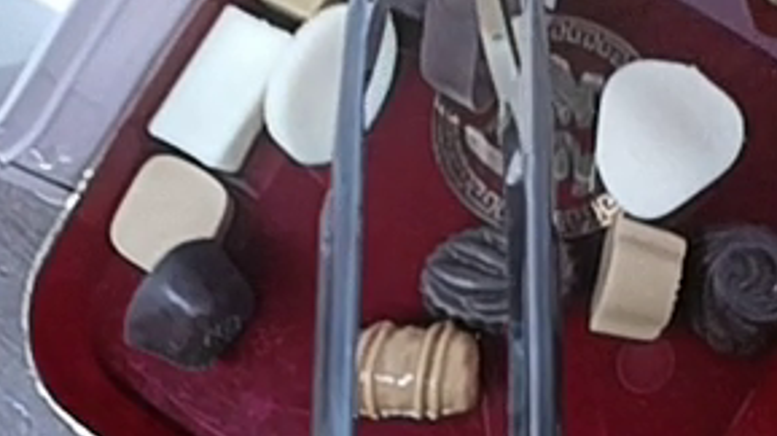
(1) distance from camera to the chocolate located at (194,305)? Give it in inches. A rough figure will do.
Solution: 7 inches.
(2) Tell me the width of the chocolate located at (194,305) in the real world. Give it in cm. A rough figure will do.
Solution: 3 centimetres.
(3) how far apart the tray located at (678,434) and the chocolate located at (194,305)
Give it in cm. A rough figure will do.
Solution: 11 centimetres.
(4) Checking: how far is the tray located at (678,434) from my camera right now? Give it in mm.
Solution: 198 millimetres.
